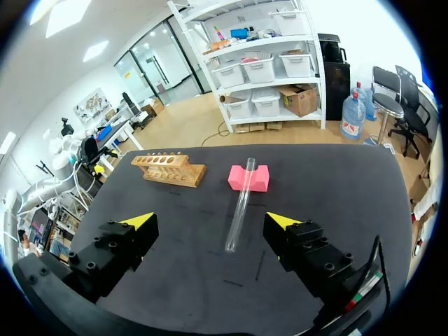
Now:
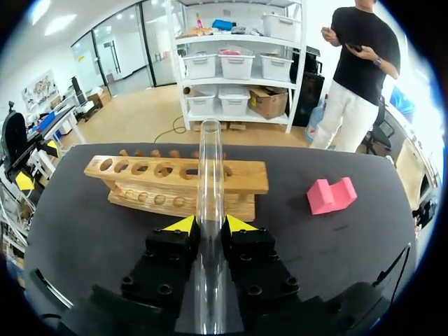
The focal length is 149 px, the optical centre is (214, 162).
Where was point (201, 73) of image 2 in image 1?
[232, 82]
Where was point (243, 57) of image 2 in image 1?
[261, 62]
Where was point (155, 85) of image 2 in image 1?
[202, 92]
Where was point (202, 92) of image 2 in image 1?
[239, 97]
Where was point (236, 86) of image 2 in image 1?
[267, 88]
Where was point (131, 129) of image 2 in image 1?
[183, 134]
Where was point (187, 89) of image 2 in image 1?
[223, 97]
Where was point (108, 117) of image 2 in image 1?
[163, 124]
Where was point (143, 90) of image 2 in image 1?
[192, 97]
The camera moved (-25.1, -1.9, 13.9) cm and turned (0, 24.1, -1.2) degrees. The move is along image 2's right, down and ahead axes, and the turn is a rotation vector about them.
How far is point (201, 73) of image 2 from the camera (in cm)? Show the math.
Same point in image 1: (232, 82)
Lens distortion: too large to triangulate
Depth ≈ 114.9 cm
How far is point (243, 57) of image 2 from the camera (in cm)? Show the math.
Same point in image 1: (261, 62)
Lens distortion: too large to triangulate
Depth ≈ 94.4 cm
